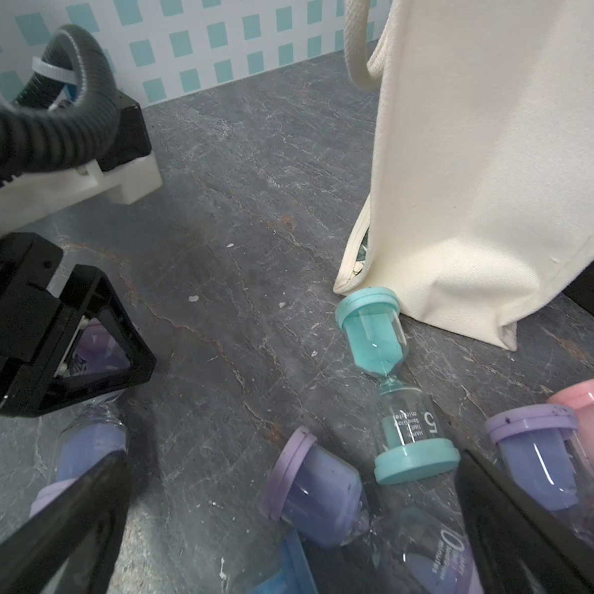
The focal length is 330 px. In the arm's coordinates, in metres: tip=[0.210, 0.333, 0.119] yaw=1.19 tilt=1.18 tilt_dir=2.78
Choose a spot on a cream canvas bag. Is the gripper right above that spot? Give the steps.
Cream canvas bag: pixel (548, 106)
Spot straight below the gripper: (303, 522)
Gap right in the image ≈ 0.110 m
Gap up in the image ≈ 0.127 m
Image right, in the arm's axes = (cos(yaw), sin(yaw)) = (cos(1.19), sin(1.19)) = (0.372, 0.928)
Image up, in the arm's axes = (-sin(yaw), cos(yaw)) = (-0.928, 0.372)
Move = gap right × image right + gap up × image up = 0.110 × (0.372, 0.928) + 0.127 × (-0.928, 0.372) = (-0.077, 0.149) m
New position = tip + move = (0.210, 0.333) + (-0.077, 0.149) = (0.133, 0.482) m
Distance to move = √((-0.077)² + 0.149²) = 0.168 m
Lined up (within 0.02 m)? 0.168 ≥ 0.02, so no
